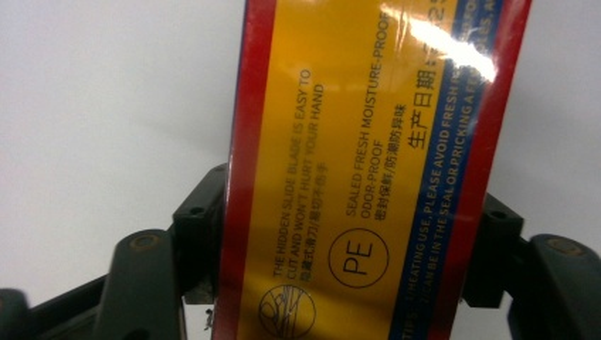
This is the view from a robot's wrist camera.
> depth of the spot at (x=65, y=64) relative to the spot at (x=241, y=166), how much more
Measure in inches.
2.4
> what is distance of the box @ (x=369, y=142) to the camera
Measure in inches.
2.3
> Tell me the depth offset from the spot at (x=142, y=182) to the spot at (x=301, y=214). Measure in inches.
-2.6
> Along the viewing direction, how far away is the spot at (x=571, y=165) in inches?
4.3
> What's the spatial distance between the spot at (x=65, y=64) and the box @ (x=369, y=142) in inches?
5.2
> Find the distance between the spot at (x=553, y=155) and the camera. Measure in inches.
4.3
